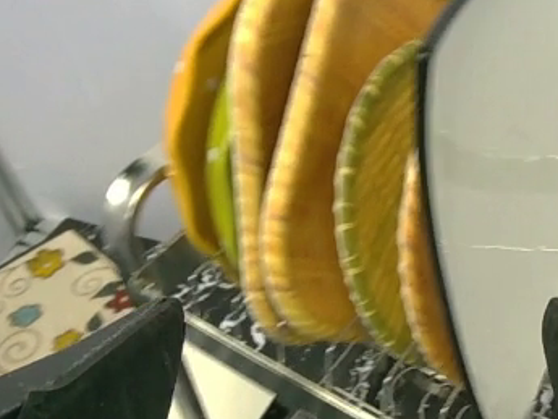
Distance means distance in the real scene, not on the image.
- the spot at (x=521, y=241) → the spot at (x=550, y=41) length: 8 cm
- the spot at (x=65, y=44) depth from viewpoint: 74 cm
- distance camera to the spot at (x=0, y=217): 100 cm
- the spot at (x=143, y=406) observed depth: 13 cm
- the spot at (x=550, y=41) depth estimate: 25 cm
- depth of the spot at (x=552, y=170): 28 cm
